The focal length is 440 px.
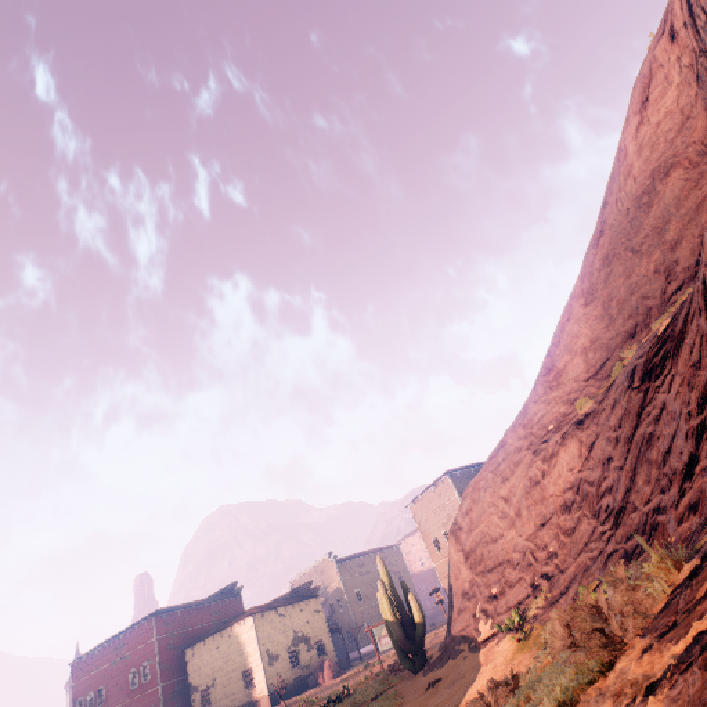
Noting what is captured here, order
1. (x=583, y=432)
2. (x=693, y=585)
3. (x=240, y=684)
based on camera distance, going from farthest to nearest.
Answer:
(x=240, y=684) → (x=583, y=432) → (x=693, y=585)

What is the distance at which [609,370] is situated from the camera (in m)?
14.0

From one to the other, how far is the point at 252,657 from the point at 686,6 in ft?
162

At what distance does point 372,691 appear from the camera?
671 inches

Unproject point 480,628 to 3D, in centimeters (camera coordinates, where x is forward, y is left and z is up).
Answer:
(1338, -372, -809)

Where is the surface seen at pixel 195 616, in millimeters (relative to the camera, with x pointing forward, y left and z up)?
(49425, 17497, -28946)

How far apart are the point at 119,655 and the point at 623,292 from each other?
57.8 metres

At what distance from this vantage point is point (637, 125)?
13.1 metres

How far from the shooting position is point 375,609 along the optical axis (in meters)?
60.8

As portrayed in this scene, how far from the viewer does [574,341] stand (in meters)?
16.4

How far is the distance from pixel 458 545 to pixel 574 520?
313 inches

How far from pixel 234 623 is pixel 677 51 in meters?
49.2

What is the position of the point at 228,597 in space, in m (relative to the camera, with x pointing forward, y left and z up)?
(54.09, 15.13, -29.33)

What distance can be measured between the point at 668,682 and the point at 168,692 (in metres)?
54.2

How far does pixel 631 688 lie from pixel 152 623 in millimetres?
54203

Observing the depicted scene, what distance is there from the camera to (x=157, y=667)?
43.7 m

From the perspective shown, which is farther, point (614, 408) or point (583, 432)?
point (583, 432)

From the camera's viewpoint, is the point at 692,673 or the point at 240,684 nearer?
the point at 692,673

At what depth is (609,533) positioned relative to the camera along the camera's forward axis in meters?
9.38

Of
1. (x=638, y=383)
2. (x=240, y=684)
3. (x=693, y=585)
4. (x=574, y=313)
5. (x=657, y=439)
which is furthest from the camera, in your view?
(x=240, y=684)

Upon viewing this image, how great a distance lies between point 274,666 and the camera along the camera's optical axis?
40.5 m

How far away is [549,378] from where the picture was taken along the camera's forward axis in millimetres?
17364

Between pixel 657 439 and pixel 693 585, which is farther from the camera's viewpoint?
pixel 657 439
